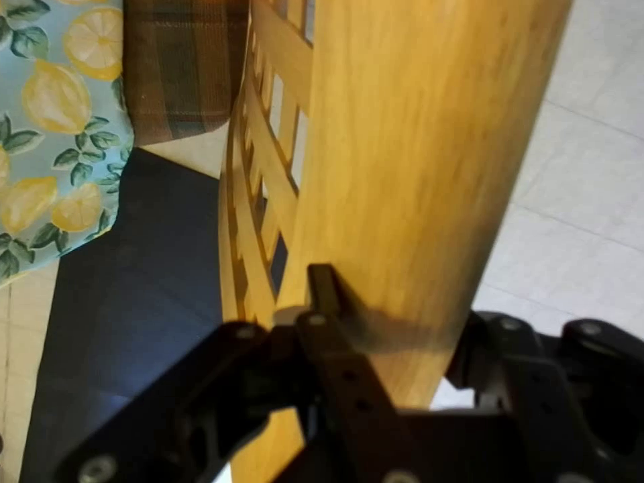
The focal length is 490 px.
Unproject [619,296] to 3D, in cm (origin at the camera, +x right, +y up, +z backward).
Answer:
(72.9, -13.6, -127.3)

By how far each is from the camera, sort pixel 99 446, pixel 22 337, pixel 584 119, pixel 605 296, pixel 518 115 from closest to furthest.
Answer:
pixel 99 446 < pixel 518 115 < pixel 584 119 < pixel 605 296 < pixel 22 337

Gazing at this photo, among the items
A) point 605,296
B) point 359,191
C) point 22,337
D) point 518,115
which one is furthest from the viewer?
point 22,337

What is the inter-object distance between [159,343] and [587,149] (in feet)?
4.067

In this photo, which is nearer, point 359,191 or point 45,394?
point 359,191

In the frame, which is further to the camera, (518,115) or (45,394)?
(45,394)

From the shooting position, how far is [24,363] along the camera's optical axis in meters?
1.570

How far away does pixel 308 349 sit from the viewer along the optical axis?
4.46 inches

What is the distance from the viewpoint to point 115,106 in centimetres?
60.0

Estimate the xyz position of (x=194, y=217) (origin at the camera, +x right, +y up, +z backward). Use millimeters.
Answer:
(-329, 64, -1250)

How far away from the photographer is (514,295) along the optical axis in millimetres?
1299

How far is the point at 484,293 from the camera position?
1.302 m

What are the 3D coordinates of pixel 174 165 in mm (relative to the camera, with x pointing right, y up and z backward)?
(-361, 187, -1179)

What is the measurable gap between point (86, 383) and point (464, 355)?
173.0cm

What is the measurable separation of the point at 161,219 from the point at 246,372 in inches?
48.15

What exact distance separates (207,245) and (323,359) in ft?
4.014

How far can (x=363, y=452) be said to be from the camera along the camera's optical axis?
0.250 feet

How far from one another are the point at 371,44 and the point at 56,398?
73.56 inches

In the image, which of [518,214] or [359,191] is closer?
[359,191]

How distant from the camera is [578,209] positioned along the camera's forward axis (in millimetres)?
1162

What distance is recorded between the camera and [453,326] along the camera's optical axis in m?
0.135

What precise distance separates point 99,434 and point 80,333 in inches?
62.44

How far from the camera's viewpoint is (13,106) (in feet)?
1.648
